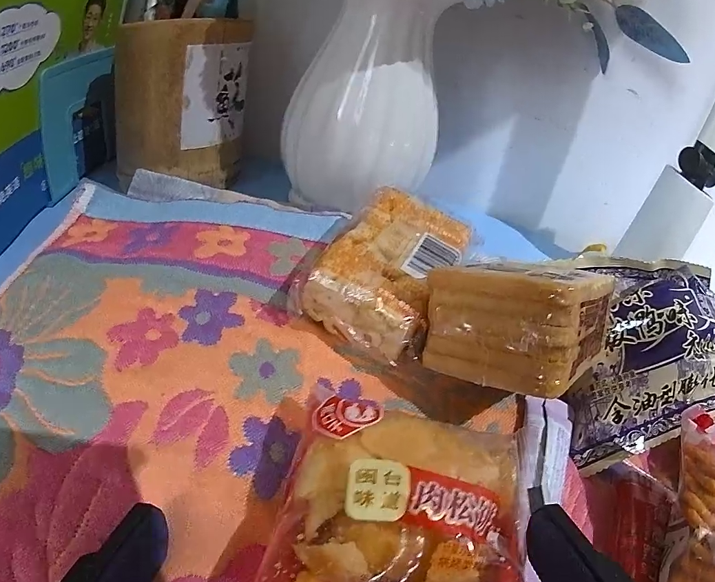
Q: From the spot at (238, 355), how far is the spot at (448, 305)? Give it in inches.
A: Approx. 3.1 in.
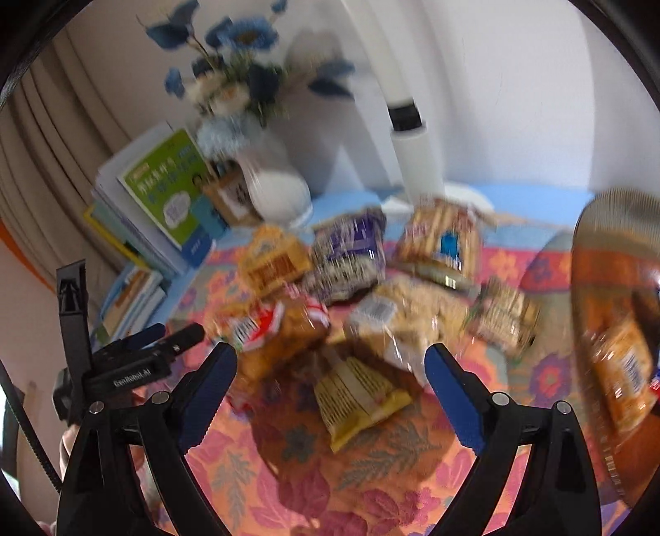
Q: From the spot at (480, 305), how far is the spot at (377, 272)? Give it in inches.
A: Approx. 3.5 in.
